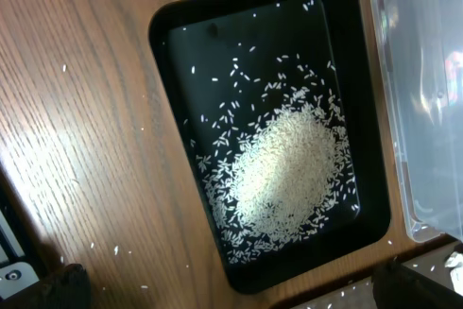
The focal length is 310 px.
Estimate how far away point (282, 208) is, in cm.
33.5
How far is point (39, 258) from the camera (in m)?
0.282
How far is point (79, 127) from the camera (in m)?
0.275
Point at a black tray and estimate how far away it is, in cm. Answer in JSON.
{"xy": [219, 24], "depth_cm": 28.1}
